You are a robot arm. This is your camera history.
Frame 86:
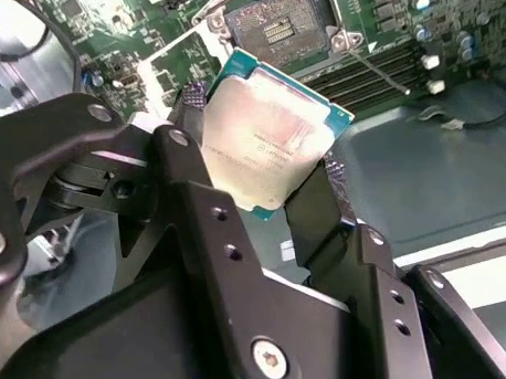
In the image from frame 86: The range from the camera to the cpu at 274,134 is 14.2 cm.
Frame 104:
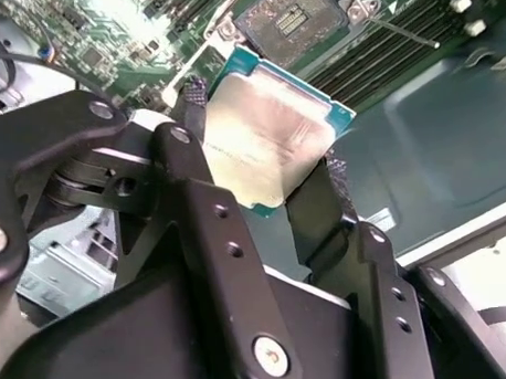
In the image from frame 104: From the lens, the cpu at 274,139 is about 14.4 cm away.
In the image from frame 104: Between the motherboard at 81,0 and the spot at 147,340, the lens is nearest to the spot at 147,340.
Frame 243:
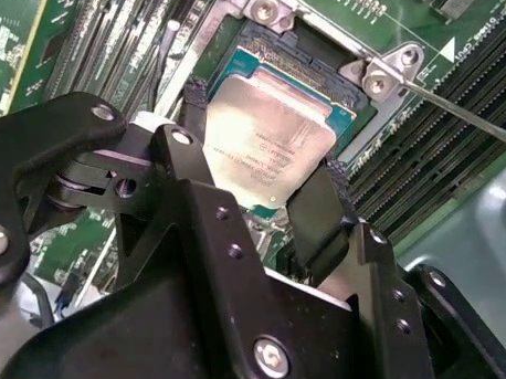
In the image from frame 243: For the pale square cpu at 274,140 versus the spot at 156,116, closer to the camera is the spot at 156,116.
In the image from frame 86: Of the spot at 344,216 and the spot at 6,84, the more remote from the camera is the spot at 6,84.
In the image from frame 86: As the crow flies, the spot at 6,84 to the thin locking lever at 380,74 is 28.0 cm.
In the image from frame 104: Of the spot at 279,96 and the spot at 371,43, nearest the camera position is the spot at 279,96.
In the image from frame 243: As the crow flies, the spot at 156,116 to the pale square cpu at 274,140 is 4.2 cm.
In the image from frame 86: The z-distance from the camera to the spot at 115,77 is 31.1 cm.
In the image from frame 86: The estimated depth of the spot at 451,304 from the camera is 10.7 cm.
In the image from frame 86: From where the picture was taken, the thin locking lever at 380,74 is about 31.9 cm away.
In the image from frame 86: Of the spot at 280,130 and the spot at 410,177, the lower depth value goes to the spot at 280,130.
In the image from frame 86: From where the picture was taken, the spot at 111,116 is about 10.3 cm away.
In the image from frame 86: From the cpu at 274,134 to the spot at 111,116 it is 5.7 cm.
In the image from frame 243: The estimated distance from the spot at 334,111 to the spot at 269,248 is 8.3 cm.
